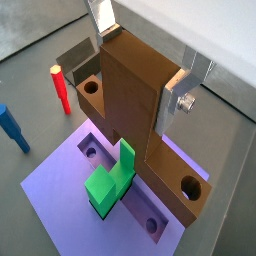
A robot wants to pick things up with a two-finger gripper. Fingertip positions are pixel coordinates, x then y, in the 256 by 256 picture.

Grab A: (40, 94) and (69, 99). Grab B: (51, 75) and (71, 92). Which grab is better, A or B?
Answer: B

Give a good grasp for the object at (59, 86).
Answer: [[49, 88], [69, 80]]

